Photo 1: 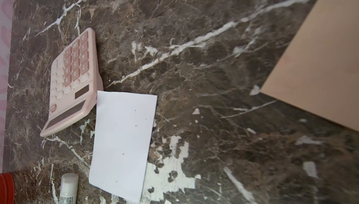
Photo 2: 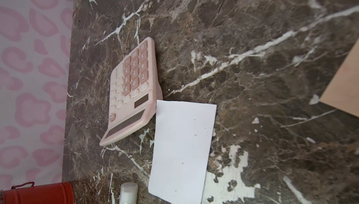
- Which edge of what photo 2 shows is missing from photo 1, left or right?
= left
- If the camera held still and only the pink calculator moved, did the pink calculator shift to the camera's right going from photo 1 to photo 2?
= yes
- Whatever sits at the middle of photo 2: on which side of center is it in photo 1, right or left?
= left
